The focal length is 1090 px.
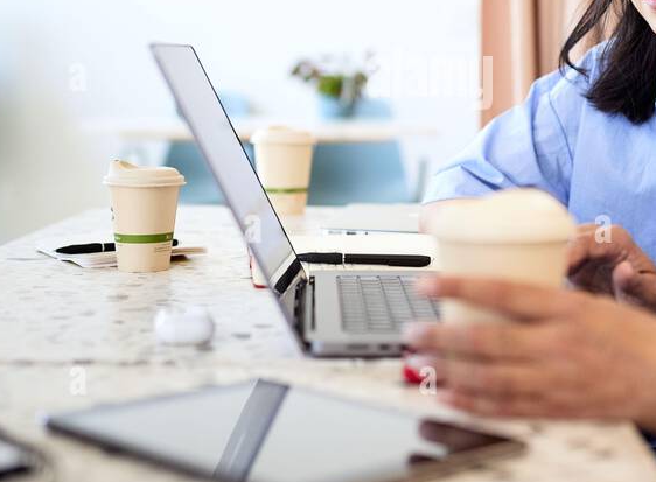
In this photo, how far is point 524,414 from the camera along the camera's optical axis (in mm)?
688

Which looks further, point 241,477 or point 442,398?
point 442,398

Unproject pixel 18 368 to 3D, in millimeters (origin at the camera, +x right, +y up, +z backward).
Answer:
(-235, -95, -870)

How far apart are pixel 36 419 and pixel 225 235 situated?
88cm

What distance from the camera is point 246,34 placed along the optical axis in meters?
4.75

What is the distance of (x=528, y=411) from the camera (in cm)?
69

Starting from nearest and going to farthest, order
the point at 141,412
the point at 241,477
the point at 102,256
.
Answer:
1. the point at 241,477
2. the point at 141,412
3. the point at 102,256

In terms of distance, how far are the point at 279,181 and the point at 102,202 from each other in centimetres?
325

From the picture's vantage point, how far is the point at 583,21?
1645 mm

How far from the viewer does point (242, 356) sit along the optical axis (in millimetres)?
906

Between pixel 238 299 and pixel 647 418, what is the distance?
1.80 feet

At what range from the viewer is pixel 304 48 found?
186 inches

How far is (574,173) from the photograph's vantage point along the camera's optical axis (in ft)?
5.10

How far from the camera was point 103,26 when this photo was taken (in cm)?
482

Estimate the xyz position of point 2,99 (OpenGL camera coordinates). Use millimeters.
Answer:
(-1426, 630, -4902)

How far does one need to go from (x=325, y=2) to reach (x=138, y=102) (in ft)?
3.08

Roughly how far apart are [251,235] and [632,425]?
1.31ft

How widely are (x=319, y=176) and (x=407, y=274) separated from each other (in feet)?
7.34

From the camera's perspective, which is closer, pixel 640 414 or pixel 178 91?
pixel 640 414

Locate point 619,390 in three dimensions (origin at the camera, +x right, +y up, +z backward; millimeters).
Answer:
(183, -94, -680)

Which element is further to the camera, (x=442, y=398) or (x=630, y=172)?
(x=630, y=172)

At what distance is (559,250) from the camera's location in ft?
2.40

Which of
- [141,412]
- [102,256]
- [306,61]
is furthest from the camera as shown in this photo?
[306,61]
